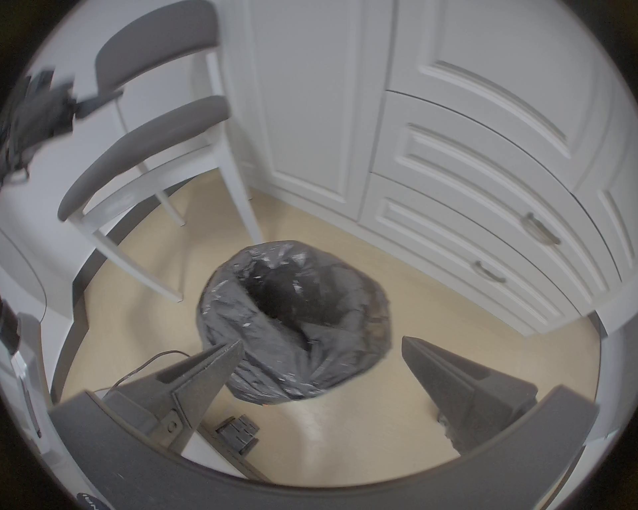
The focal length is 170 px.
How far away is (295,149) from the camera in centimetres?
45.0

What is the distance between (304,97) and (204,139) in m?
0.27

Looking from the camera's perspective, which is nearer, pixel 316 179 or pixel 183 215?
pixel 316 179

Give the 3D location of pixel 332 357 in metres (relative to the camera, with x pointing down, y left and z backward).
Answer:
(0.117, -0.016, -0.179)

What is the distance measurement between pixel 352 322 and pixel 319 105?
438 millimetres

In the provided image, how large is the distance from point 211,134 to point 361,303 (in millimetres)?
328

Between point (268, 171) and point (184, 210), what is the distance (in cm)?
49.6

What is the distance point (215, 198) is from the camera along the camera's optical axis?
0.74 metres

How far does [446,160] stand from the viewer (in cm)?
25.4

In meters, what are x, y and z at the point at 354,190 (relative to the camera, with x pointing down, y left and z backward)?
(-0.176, -0.098, -0.447)

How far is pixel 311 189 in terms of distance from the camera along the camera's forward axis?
1.776 ft

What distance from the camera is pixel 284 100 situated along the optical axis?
34.1 cm

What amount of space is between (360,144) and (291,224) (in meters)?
0.38

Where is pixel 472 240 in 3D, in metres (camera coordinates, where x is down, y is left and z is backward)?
(-0.033, -0.367, -0.325)

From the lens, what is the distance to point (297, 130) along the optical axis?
39.6 cm

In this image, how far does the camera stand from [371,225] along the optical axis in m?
0.51

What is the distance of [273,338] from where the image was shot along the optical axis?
0.634ft

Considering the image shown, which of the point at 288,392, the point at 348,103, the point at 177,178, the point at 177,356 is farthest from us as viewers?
the point at 177,356

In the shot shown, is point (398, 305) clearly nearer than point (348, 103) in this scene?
No

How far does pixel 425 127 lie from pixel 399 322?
1.541 ft

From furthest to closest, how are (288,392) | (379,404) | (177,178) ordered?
(379,404)
(177,178)
(288,392)

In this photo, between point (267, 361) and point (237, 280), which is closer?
point (267, 361)

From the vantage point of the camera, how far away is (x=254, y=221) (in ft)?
1.20
